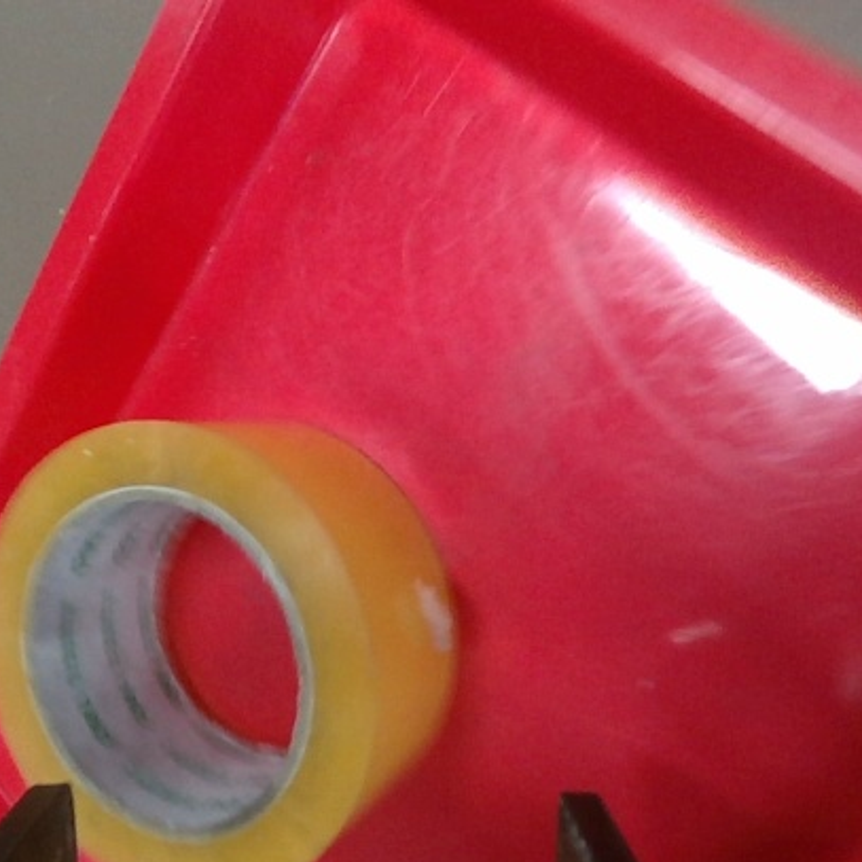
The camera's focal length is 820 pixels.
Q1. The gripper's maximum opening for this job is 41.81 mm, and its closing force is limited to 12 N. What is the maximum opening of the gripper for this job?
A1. The gripper's maximum opening is 41.81 mm.

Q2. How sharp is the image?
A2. Somewhat blurry and grainy

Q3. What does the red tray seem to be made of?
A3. Shiny plastic

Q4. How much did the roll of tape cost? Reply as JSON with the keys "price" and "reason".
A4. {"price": null, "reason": "The photo can't show what it cost."}

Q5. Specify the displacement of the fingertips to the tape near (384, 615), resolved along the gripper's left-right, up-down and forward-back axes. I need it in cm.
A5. right: 1.2; up: 3.7; forward: 1.2

